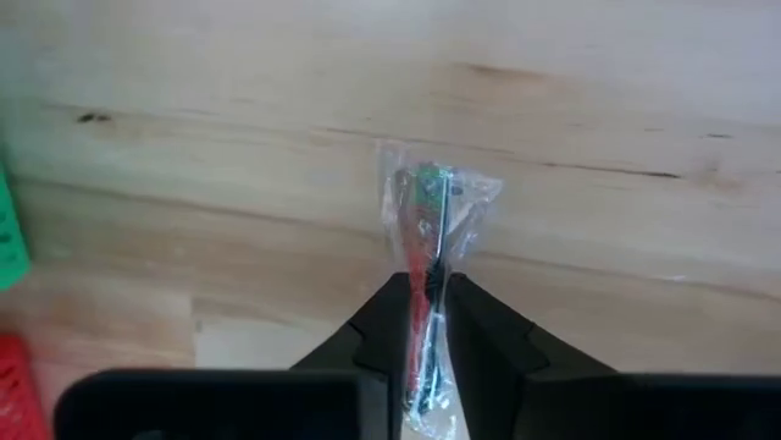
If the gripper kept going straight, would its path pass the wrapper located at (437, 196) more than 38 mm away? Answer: no
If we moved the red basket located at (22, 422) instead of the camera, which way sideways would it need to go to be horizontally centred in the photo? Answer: right
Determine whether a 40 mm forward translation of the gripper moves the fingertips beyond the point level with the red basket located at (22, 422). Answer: yes
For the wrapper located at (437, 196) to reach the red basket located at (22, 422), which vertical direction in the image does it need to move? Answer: down
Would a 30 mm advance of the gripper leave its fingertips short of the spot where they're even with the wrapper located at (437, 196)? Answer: no
